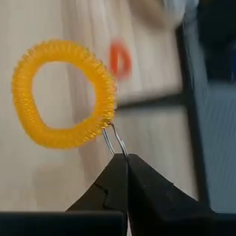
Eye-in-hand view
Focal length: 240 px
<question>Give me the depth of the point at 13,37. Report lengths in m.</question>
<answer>about 0.267 m</answer>
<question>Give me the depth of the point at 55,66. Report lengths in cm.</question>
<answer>about 30.0 cm</answer>
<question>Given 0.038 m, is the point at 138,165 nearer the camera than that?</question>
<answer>no</answer>
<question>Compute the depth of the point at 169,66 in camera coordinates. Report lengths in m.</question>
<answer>about 0.475 m</answer>
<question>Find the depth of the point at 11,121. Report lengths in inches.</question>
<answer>about 10.0 in</answer>
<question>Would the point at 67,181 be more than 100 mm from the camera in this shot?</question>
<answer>yes</answer>
